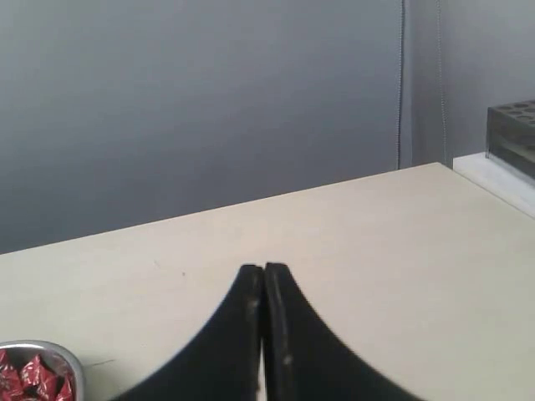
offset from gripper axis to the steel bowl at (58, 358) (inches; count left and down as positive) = (7.4, 8.5)
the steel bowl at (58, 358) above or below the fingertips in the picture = below
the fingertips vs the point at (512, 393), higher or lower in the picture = higher
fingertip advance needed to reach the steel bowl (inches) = 8.1
